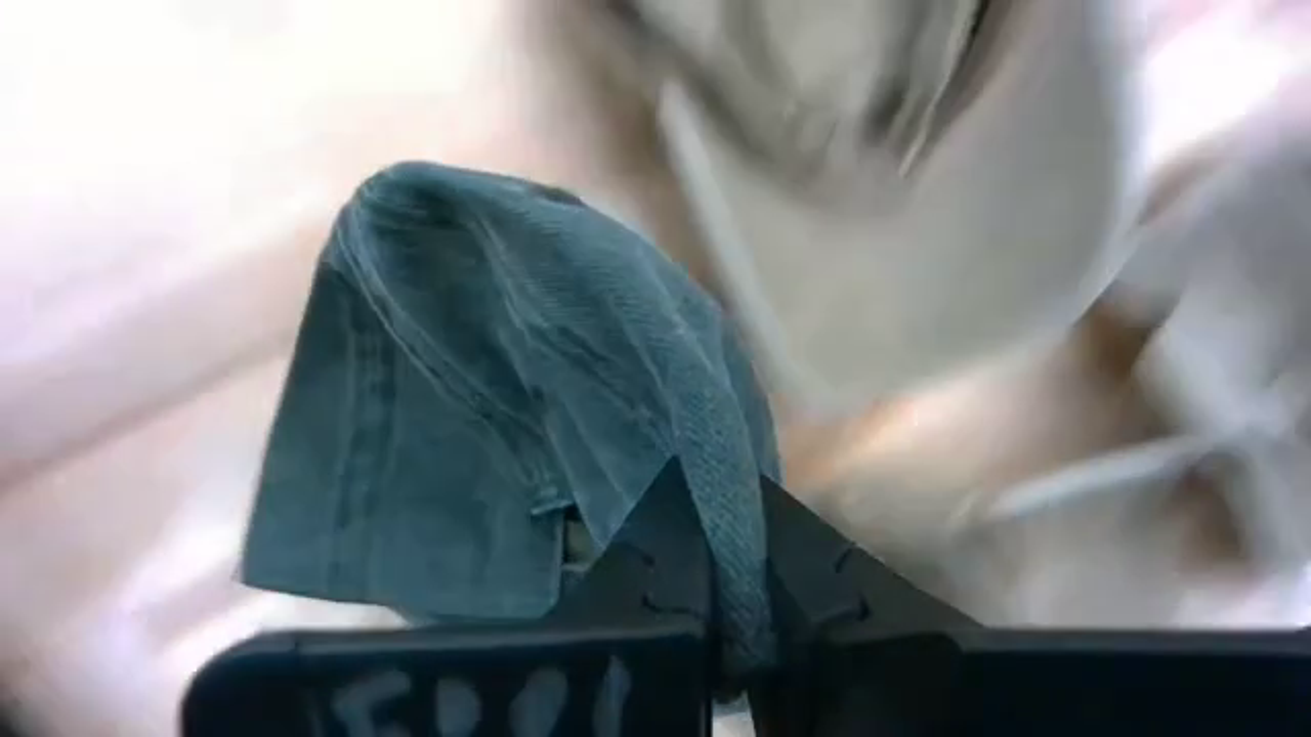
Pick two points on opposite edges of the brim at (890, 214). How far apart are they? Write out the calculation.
Actual size ≈ 16.0 cm
Edges: (713, 254), (1130, 161)
Size in pixels = √((1130 − 713)² + (254 − 161)²) = 427 px
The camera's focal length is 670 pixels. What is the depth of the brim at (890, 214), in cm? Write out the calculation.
Distance = focal length × actual size ÷ size in pixels = 670 × 16.0 ÷ 427 = 25.1 cm
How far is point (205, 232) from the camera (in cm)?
21.0
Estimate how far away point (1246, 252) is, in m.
0.32
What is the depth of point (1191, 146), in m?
0.30
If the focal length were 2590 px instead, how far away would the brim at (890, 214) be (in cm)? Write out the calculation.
Distance = focal length × actual size ÷ size in pixels = 2590 × 16.0 ÷ 427 = 97.0 cm
